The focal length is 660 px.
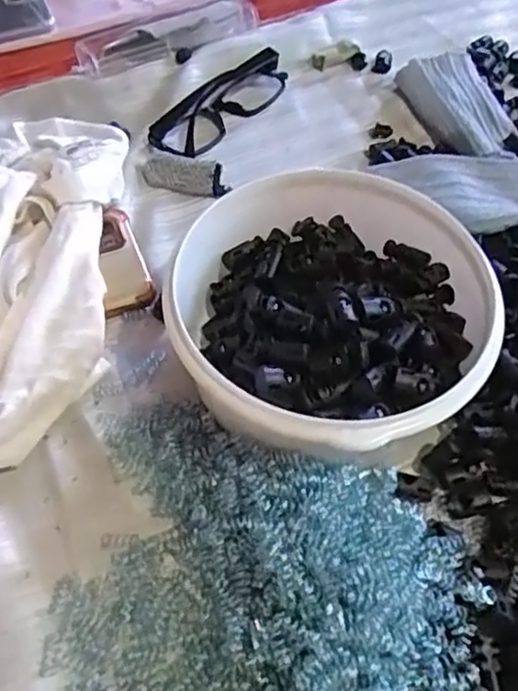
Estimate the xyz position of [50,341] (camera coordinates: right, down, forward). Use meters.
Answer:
(-0.114, -0.003, 0.358)

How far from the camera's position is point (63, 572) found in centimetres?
32.7

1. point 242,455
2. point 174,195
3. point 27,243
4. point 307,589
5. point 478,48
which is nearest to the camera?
point 307,589

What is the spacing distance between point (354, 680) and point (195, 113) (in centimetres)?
39.9

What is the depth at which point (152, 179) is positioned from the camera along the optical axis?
47.8cm

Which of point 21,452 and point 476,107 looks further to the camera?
point 476,107

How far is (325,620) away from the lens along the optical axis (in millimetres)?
290

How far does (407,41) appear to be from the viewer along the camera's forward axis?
585mm

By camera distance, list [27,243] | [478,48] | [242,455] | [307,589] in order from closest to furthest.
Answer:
[307,589], [242,455], [27,243], [478,48]

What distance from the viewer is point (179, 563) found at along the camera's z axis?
32.6 cm

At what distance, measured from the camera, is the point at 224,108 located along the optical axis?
52.9cm

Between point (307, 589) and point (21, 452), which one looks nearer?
point (307, 589)

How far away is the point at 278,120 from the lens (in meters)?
0.518

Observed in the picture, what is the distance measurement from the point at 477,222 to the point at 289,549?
234mm

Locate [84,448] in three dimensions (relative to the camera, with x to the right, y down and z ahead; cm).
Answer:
(-9.5, 5.5, 36.2)

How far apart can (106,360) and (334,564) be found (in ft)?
0.564

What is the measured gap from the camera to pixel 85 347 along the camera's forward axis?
14.30 inches

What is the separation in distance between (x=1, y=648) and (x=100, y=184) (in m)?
0.262

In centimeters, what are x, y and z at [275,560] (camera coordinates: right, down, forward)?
(0.7, 9.4, 30.2)

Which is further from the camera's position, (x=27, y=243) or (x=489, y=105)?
(x=489, y=105)

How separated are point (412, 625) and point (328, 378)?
0.361 ft

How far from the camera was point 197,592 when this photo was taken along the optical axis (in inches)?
12.46
